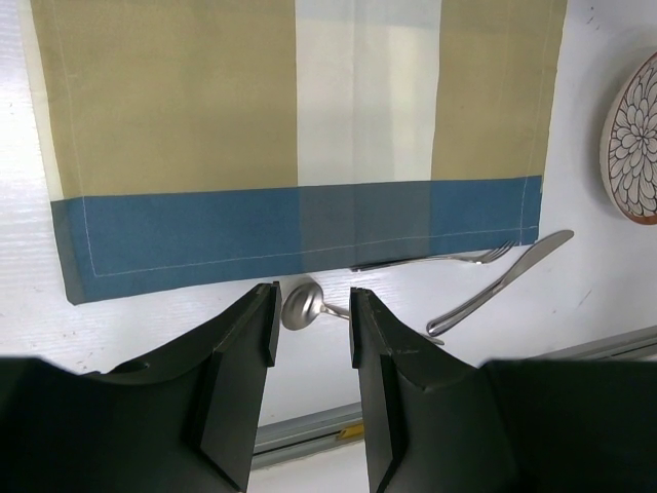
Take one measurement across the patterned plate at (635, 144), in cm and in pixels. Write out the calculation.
Real size ≈ 15.9 cm
Opposite edges: (628, 78), (628, 218)
Size in pixels = 218 − 78 = 140 px
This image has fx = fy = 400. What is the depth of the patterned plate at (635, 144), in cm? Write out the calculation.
Distance = focal length × real size / size in pixels = 400 × 15.9 / 140 = 45.4 cm
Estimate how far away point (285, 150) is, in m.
0.34
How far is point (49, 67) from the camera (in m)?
0.27
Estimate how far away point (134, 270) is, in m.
0.32
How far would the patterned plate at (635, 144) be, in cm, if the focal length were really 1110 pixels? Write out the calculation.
Distance = focal length × real size / size in pixels = 1110 × 15.9 / 140 = 126.1 cm
